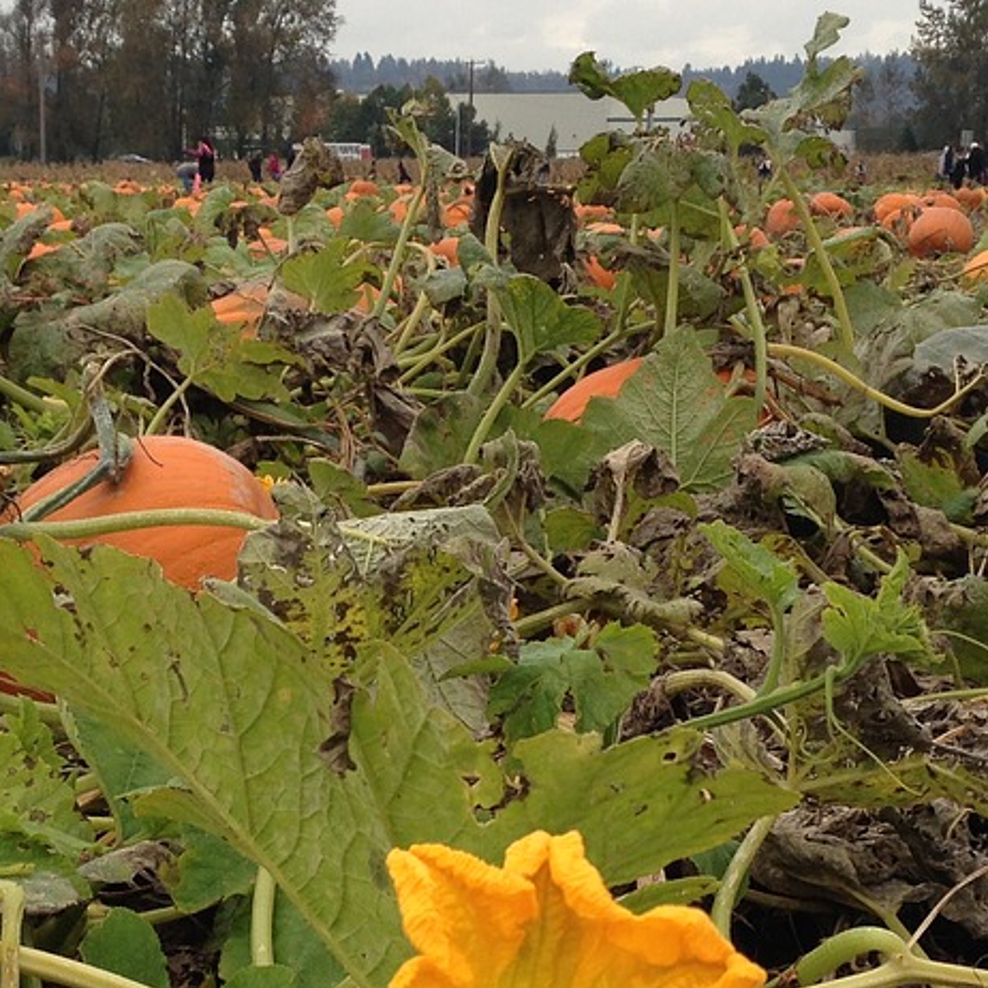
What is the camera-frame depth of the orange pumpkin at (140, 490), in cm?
279.1
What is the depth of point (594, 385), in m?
3.55
